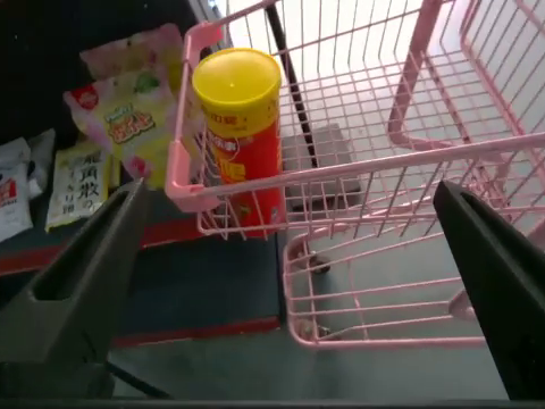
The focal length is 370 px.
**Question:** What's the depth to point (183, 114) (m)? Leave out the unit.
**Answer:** 0.426

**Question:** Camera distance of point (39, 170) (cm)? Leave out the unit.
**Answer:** 75.0

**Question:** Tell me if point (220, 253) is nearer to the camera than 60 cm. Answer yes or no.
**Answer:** No

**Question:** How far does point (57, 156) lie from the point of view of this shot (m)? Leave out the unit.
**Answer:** 0.748

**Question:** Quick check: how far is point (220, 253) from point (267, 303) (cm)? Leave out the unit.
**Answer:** 19.6

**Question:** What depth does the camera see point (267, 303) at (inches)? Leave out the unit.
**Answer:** 35.7

